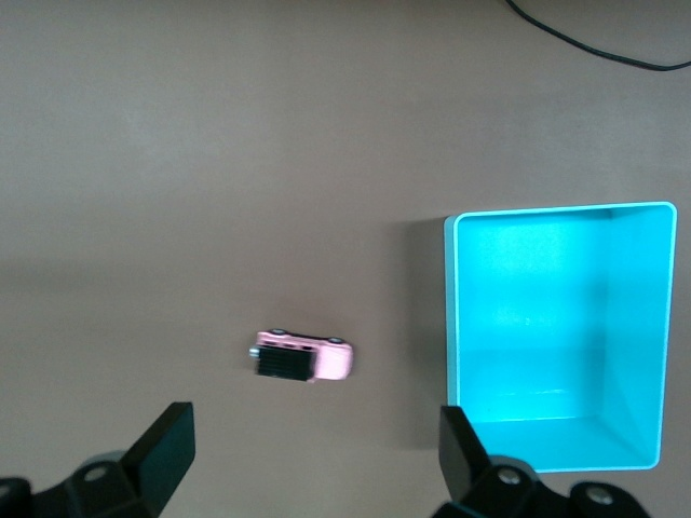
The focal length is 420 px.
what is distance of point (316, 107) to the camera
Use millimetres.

528 millimetres

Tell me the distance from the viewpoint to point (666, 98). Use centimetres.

52.1 centimetres

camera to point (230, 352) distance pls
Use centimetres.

58.4 centimetres

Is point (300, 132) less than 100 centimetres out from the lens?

yes

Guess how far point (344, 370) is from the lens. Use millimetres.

567 millimetres

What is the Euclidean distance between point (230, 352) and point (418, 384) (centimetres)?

26.8 centimetres

